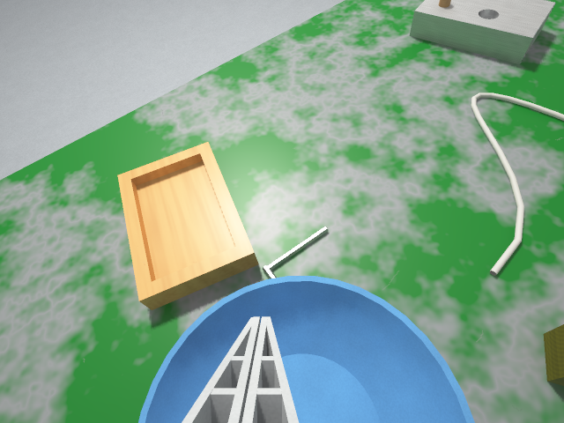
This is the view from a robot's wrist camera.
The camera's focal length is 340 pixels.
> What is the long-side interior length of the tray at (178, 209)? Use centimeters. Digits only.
8.6
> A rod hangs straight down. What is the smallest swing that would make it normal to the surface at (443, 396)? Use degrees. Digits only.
61
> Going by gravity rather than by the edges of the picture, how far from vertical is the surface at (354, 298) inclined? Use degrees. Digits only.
28
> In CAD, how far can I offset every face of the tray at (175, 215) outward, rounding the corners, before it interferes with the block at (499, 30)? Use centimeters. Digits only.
22.8
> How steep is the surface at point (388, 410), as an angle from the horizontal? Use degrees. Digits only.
33
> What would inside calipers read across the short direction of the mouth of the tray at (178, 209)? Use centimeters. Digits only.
5.2
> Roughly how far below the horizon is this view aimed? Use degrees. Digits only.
56
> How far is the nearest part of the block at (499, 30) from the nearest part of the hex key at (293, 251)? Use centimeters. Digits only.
22.7
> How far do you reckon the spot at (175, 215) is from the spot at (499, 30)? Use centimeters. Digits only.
29.9
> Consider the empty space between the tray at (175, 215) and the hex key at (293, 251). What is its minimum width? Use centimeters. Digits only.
0.5
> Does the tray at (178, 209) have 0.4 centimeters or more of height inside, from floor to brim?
Yes
